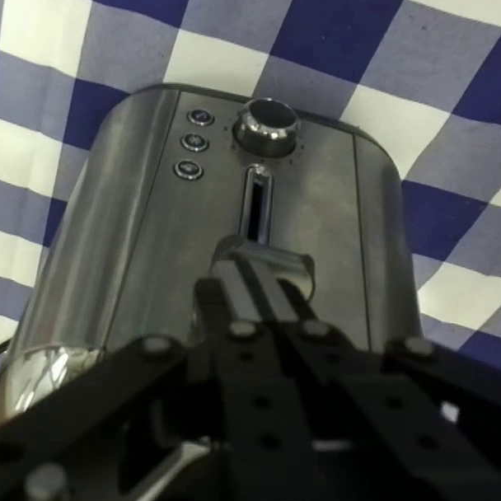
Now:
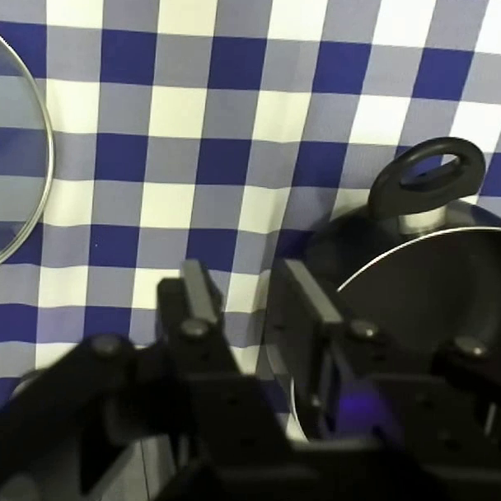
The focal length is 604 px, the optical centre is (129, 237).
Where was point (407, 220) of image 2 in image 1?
out of view
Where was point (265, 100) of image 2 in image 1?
out of view
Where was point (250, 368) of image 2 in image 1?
out of view
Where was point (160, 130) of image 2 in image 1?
out of view
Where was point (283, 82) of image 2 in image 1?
out of view
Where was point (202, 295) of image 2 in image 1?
on the gripper
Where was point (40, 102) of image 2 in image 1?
out of view
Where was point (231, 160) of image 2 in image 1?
out of view
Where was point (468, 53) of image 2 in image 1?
out of view
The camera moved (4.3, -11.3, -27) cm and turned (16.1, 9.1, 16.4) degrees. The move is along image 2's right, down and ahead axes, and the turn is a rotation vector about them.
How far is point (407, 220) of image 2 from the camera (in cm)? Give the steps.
Same point in image 1: out of view, so can't triangulate
Estimated depth ≈ 43.8 cm
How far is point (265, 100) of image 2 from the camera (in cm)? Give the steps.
Same point in image 1: out of view, so can't triangulate
Estimated depth ≈ 49.2 cm
